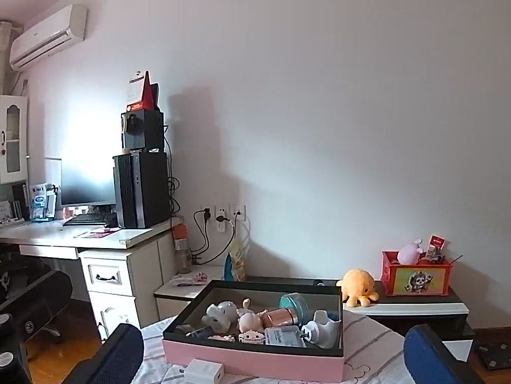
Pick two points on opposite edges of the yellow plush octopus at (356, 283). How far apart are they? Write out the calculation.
Physical size ≈ 17.7 cm
Edges: (351, 269), (364, 306)
Size in the image = √((364 − 351)² + (306 − 269)²) = 39 px
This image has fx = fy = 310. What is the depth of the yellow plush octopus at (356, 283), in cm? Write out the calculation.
Depth = focal length × physical size / size in the image = 310 × 17.7 / 39 = 140.7 cm
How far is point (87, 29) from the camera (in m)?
1.590
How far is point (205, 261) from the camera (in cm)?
173.9
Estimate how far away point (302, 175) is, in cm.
157.4
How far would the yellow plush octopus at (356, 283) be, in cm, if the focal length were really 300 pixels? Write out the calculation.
Depth = focal length × physical size / size in the image = 300 × 17.7 / 39 = 136.2 cm
